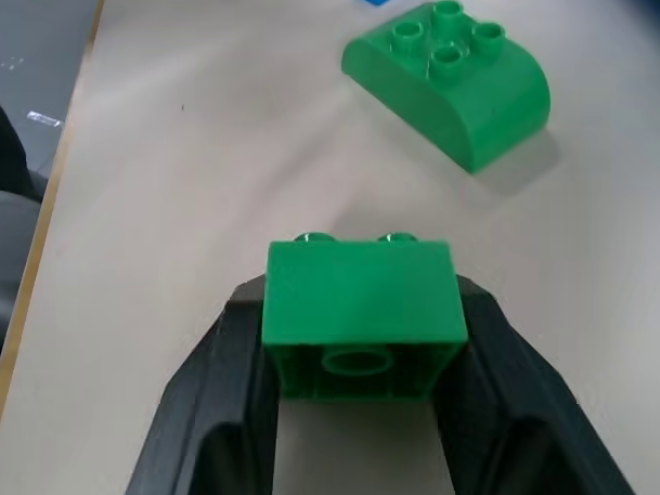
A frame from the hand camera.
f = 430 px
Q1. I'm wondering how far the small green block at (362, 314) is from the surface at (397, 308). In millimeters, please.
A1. about 5mm

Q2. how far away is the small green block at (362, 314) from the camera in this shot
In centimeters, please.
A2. about 6.5cm

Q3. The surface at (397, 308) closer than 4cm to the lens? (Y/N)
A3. N

